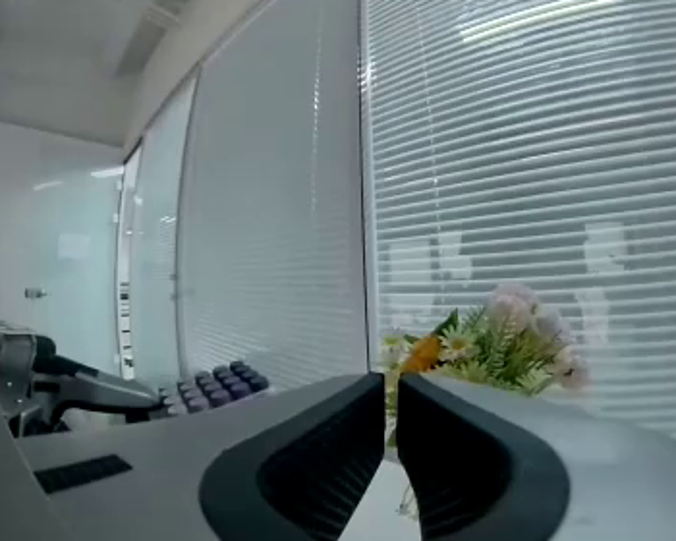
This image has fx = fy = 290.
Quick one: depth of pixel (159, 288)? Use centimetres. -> 149.8 cm.
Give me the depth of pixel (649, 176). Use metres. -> 0.256 m.
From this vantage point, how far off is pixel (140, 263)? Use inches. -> 70.3 in.
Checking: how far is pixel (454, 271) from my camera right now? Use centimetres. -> 48.6 cm.
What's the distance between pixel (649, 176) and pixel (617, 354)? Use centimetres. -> 27.5 cm.
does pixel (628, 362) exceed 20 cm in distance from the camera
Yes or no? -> Yes.
